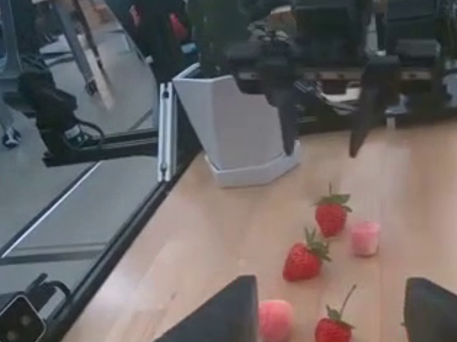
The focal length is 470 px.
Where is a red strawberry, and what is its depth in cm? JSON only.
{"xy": [309, 253], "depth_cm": 42.1}
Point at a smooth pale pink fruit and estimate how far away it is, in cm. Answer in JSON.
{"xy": [275, 312], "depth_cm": 36.0}
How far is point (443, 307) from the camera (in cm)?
8.6
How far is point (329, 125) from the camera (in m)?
0.699
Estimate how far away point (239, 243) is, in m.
0.500
